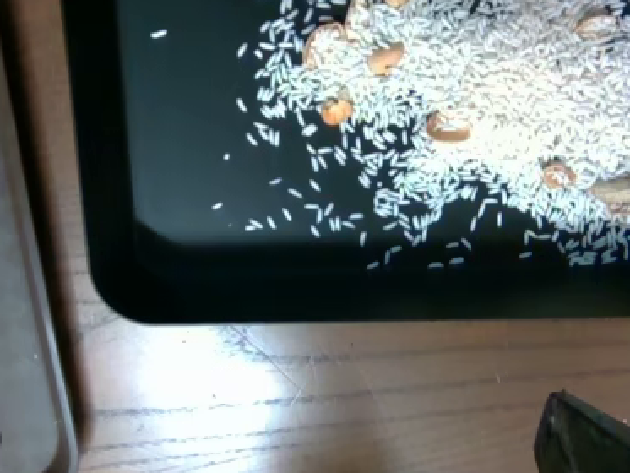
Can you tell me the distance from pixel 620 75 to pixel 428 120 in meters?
0.08

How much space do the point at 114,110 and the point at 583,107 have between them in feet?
0.67

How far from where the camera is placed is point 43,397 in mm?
269

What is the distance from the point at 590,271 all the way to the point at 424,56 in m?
0.13

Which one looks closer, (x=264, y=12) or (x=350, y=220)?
(x=264, y=12)

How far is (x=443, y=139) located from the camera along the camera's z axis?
24.6 cm

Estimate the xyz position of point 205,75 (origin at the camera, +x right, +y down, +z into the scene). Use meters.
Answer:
(-0.048, -0.070, 0.236)

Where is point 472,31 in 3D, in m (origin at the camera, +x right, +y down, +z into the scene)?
(0.066, -0.087, 0.239)

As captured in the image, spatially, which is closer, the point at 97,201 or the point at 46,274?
the point at 97,201

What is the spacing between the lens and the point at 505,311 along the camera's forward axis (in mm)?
246

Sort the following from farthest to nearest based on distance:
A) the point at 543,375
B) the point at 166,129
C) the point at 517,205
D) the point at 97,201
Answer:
the point at 543,375 > the point at 517,205 > the point at 166,129 > the point at 97,201

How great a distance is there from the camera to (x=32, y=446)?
10.86 inches

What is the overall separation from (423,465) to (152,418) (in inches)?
5.77

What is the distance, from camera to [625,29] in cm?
24.4

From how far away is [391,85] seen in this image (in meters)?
0.24

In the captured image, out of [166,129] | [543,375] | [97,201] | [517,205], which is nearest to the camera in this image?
[97,201]

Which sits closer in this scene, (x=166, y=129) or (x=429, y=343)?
(x=166, y=129)

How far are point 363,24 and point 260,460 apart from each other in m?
0.22

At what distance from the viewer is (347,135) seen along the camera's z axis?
0.811ft

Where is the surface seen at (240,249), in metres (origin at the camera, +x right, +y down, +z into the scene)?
(-0.036, 0.006, 0.258)

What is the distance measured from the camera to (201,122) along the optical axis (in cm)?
24.1

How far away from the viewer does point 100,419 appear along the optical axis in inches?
10.94

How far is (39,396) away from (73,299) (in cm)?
5.7
